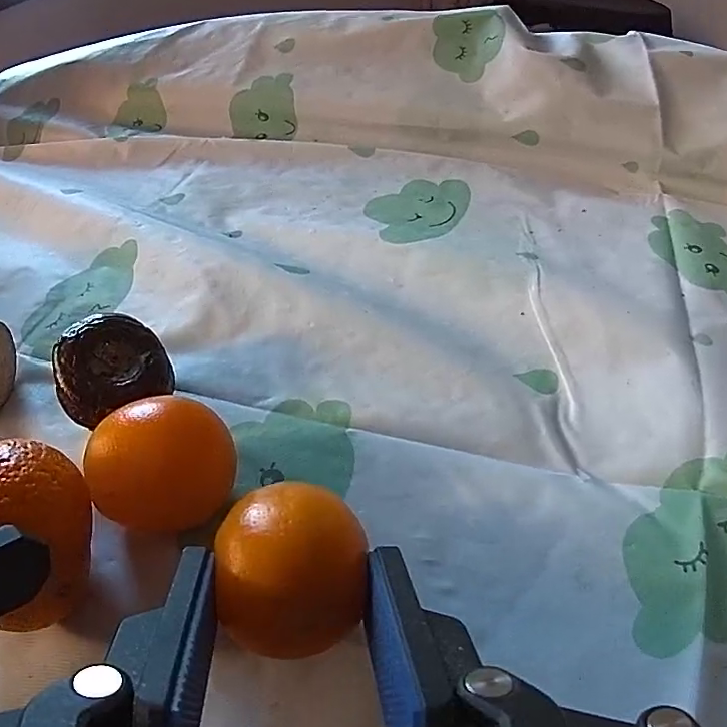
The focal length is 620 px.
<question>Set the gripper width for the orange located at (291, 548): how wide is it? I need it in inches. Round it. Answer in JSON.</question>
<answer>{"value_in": 1}</answer>
